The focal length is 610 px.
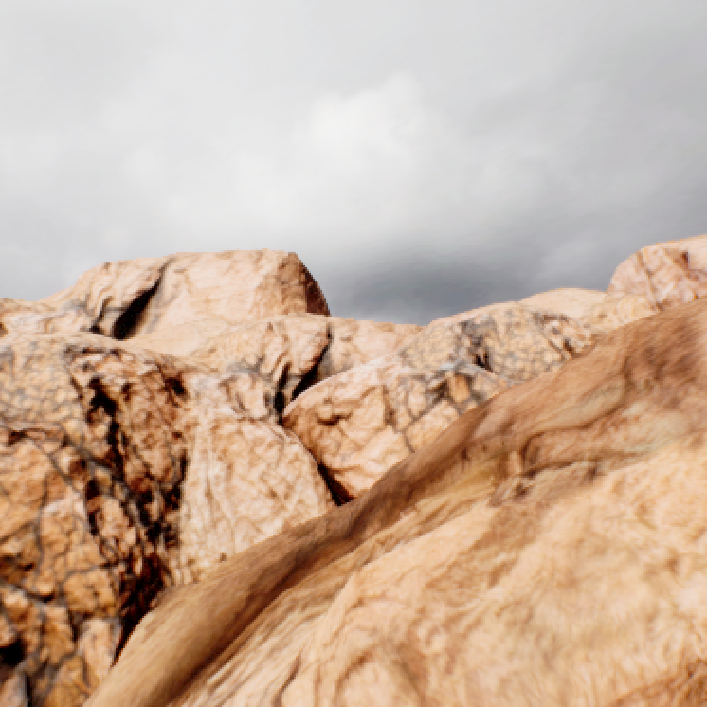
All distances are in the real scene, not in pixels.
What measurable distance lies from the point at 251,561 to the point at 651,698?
7.28 m

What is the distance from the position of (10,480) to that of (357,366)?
2157cm

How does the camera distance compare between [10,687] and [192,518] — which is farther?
[192,518]

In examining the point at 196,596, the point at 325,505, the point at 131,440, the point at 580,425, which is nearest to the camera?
the point at 580,425

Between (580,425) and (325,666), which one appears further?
(580,425)

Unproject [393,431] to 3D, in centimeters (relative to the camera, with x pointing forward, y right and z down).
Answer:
(3700, 239, 475)

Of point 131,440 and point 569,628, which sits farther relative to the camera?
point 131,440

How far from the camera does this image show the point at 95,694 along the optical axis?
8461 millimetres

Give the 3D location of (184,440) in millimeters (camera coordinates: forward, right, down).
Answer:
(33712, -9411, 4868)

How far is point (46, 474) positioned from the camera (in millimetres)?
27432

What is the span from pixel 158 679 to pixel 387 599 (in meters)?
4.68

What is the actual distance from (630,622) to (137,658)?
22.8 ft

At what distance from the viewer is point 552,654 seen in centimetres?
421

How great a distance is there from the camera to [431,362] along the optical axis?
39.7 metres

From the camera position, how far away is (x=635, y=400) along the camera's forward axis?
7.26 meters

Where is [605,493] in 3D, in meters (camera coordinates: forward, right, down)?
(4.95, 2.04, 1.14)

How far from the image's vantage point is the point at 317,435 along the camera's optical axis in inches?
1521

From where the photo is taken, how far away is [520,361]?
39.9 metres

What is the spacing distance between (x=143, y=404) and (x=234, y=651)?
1059 inches

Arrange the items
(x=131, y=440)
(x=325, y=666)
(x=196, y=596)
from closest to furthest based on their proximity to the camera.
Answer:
(x=325, y=666) < (x=196, y=596) < (x=131, y=440)

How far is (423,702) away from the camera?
13.9 feet

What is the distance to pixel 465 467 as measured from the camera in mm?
8478

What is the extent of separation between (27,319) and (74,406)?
5049cm
